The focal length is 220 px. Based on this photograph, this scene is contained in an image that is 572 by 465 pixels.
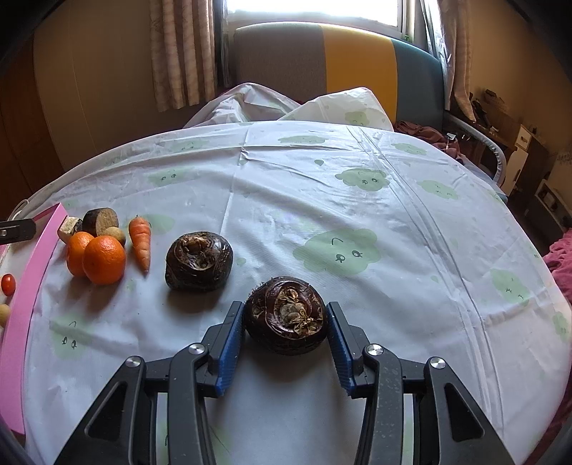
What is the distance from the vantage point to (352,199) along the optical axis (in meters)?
0.202

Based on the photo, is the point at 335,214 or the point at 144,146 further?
the point at 144,146

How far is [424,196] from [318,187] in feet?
0.411

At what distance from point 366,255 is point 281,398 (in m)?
0.114

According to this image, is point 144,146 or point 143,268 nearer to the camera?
point 143,268

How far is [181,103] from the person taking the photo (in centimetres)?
75.2

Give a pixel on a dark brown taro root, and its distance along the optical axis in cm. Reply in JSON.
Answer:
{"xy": [286, 315], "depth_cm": 10.3}

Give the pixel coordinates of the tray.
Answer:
(32, 250)

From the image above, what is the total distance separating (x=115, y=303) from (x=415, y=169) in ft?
1.207

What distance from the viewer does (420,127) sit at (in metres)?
0.829

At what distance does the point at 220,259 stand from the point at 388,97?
1141mm

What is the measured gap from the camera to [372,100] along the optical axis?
44.1 cm

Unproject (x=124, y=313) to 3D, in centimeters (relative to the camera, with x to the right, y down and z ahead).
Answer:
(-11.3, 4.5, 12.1)

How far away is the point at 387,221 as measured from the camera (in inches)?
7.13

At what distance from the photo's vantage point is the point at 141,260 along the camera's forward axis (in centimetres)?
14.5

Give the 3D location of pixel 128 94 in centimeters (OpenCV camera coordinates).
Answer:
(-87.6, -87.4, 76.4)

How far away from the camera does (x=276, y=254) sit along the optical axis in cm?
15.8

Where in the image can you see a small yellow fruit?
(4, 313)

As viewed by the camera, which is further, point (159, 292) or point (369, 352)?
point (159, 292)

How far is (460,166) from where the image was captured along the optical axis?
281 mm

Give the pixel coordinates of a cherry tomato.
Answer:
(8, 284)
